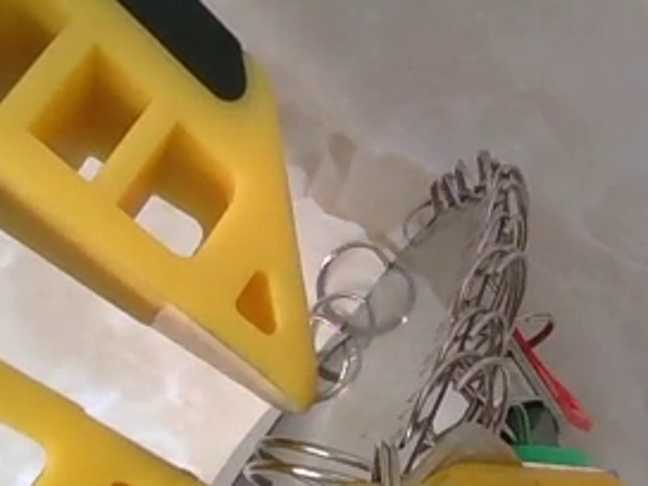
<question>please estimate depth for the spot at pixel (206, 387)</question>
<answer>25.8 centimetres</answer>
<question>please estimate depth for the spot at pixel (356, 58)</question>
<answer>28.0 centimetres</answer>
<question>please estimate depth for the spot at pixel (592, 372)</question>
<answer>23.3 centimetres</answer>
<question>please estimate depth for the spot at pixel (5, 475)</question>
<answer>25.9 centimetres</answer>
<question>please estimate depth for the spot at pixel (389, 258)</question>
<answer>25.7 centimetres</answer>
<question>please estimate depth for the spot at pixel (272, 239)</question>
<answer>10.4 centimetres</answer>
